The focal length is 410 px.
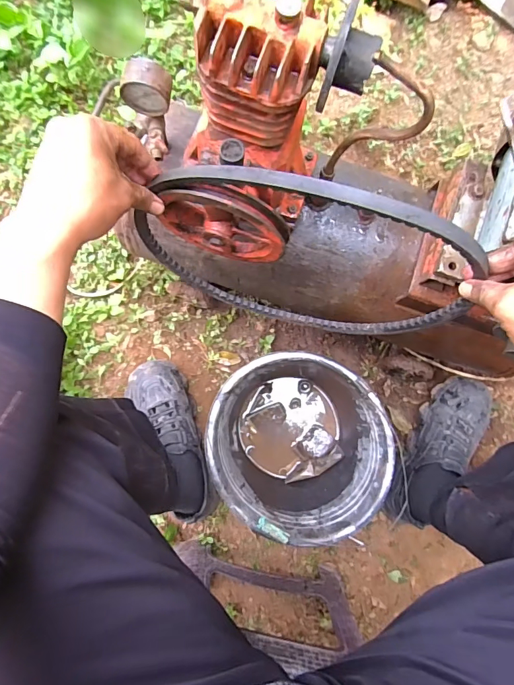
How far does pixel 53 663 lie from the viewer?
297 millimetres

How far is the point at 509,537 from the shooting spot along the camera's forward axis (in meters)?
0.444

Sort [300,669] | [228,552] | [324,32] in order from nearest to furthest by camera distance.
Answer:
[324,32] < [300,669] < [228,552]

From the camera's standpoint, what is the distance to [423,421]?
772 mm

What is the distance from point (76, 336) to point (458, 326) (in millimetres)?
656

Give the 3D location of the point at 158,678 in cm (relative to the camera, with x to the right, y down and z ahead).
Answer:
(-7.7, 26.4, 31.8)

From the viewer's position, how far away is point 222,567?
2.225 feet

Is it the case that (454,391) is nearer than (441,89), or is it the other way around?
(454,391)

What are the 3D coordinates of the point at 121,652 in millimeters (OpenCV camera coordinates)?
(-104, 240, 314)

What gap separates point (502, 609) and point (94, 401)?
0.503m

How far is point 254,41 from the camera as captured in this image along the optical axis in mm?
312

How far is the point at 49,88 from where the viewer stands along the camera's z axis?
0.747 meters

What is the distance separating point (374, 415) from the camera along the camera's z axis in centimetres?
59.8

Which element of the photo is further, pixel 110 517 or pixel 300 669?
pixel 300 669

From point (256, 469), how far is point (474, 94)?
2.941 ft

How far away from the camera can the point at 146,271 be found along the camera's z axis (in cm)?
78.9

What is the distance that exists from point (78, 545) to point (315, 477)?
48.8cm

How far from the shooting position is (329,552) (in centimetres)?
76.0

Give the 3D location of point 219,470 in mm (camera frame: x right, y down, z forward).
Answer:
(-54, 183, 583)

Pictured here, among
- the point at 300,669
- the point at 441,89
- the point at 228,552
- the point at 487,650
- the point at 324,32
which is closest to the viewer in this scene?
the point at 324,32

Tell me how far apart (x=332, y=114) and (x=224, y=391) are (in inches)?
25.41

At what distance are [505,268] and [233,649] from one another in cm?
42.9

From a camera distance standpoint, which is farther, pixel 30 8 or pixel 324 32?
pixel 30 8
